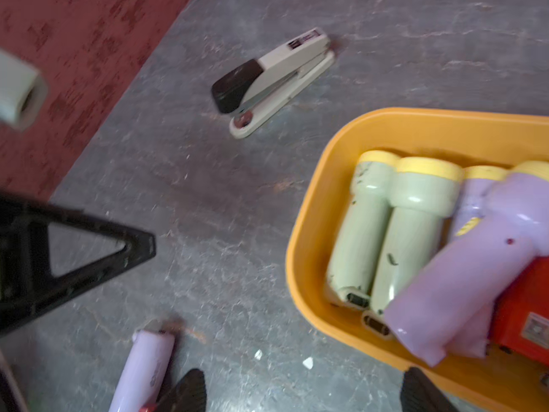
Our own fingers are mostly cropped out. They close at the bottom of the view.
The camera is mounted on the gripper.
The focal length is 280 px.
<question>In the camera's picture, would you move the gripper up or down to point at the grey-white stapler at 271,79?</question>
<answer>Up.</answer>
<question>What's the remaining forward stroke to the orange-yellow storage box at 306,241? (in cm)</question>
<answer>13.0 cm.</answer>
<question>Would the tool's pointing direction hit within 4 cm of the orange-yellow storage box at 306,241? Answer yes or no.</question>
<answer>Yes.</answer>
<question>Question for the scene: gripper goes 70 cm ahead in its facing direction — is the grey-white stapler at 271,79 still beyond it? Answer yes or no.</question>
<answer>No.</answer>
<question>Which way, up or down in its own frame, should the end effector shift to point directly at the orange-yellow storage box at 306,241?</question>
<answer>Down.</answer>
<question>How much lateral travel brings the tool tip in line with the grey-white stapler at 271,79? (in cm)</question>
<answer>Left by 3.4 cm.</answer>
